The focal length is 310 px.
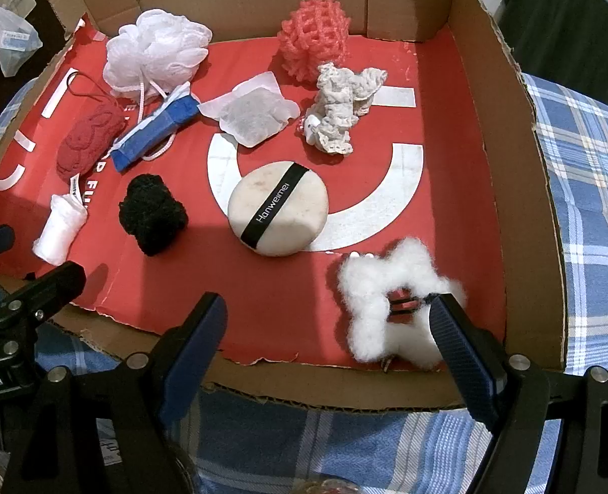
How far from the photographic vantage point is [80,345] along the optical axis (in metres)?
0.153

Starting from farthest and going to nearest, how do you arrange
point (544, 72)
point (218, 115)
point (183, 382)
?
point (544, 72) → point (218, 115) → point (183, 382)

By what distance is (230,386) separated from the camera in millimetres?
110

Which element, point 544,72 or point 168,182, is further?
point 544,72

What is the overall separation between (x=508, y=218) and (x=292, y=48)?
15.7 cm

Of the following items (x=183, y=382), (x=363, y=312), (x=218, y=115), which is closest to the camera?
(x=183, y=382)

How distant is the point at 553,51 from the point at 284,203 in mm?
875

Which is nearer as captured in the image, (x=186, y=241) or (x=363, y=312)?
(x=363, y=312)

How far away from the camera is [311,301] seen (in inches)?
6.12

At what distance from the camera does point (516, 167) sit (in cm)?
10.7

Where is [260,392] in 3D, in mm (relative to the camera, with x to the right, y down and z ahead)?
(-17, 55, 108)

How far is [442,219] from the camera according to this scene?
0.523ft

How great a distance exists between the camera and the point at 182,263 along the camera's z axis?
169 millimetres

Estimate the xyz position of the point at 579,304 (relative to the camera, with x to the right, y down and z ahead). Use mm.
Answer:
(166, 42, 132)

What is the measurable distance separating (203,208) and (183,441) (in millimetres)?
138

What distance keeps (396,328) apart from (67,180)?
0.839ft

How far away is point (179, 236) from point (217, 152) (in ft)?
0.199

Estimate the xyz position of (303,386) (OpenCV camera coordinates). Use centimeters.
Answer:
(-0.1, 5.6, 11.6)

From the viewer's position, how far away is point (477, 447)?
0.118m

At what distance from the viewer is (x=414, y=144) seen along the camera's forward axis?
7.13 inches

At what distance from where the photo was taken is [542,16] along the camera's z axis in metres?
0.480

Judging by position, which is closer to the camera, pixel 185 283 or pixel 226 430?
pixel 226 430
